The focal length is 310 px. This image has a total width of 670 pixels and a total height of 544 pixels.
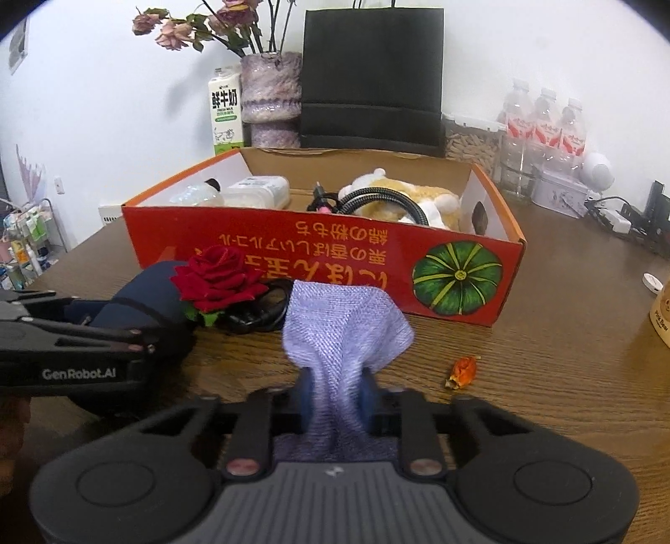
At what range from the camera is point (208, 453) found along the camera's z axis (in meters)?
0.070

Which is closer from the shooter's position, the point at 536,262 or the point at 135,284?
the point at 135,284

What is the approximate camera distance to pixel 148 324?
16.4 cm

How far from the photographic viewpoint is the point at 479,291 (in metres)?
0.192

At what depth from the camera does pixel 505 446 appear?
2.30 inches

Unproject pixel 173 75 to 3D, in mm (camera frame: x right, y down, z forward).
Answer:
(-449, -626, 597)

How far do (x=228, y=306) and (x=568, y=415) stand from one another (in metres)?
0.232

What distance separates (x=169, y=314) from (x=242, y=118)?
1.733 ft

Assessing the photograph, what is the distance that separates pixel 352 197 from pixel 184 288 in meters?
0.161

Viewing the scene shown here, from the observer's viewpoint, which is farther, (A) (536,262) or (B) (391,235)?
(A) (536,262)

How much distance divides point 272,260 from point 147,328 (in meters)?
0.103

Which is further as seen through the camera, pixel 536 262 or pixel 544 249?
pixel 544 249

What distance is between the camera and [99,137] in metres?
0.772

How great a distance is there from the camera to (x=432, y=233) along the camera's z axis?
0.578 feet

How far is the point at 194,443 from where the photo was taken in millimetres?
63

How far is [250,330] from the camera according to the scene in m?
0.203

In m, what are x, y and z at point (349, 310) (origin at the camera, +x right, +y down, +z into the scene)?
(0.007, 0.004, 0.172)

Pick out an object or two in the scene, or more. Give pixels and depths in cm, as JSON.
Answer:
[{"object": "purple woven cloth", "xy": [344, 322], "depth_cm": 16.5}]
